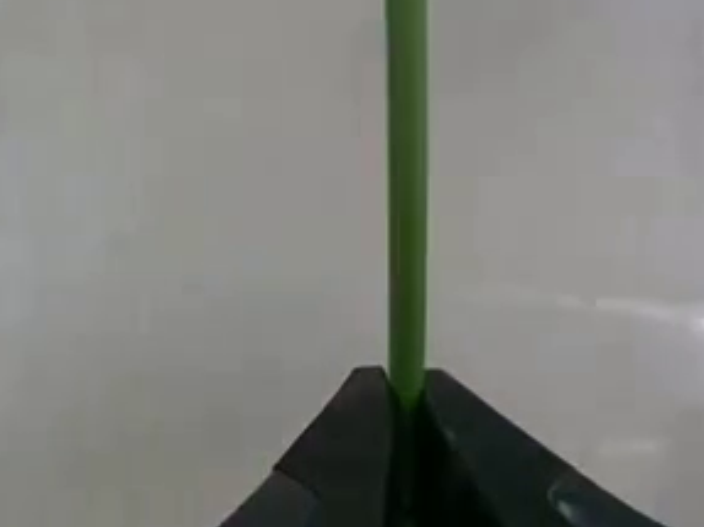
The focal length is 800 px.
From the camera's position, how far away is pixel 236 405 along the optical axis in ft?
0.902

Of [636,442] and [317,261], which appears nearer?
[317,261]

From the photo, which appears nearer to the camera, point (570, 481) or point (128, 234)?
point (570, 481)

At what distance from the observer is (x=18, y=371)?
0.822ft

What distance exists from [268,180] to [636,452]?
190 mm

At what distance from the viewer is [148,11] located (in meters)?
0.277

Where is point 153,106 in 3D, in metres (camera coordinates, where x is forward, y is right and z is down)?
(0.274, -0.069, -0.054)

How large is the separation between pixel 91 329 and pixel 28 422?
0.035 meters

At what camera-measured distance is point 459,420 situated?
0.290 feet

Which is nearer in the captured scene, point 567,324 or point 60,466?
point 60,466

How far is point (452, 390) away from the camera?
0.322ft

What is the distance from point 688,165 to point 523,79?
0.090 metres

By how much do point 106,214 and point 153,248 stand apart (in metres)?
0.019

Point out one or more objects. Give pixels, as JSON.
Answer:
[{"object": "thin green flower stem", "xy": [401, 94]}]

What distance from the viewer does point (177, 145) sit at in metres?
0.276

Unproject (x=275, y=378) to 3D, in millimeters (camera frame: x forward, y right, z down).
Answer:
(281, -27, 41)

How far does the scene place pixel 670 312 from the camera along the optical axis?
1.137ft

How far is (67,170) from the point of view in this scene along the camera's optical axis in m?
0.262
